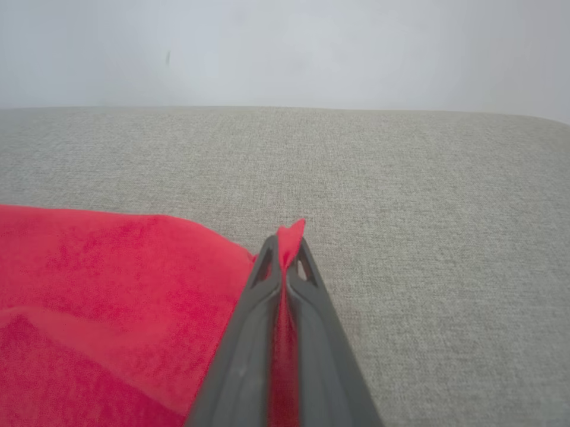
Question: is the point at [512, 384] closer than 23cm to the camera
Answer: yep

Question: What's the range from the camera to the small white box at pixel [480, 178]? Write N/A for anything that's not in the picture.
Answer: N/A

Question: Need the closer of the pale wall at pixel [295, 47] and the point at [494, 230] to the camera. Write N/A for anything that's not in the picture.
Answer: the point at [494, 230]

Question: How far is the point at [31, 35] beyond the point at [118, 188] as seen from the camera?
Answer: 20.6cm

